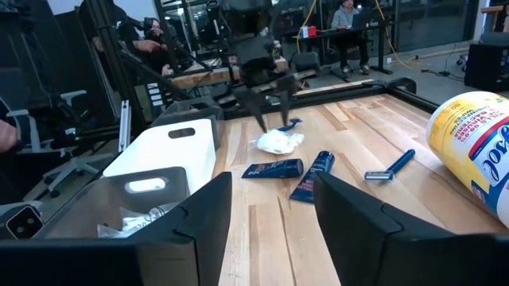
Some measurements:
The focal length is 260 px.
Input: How far does the white crinkly packet extend at its longest? Answer in a sentence.
Output: It comes to about 3.3 in.
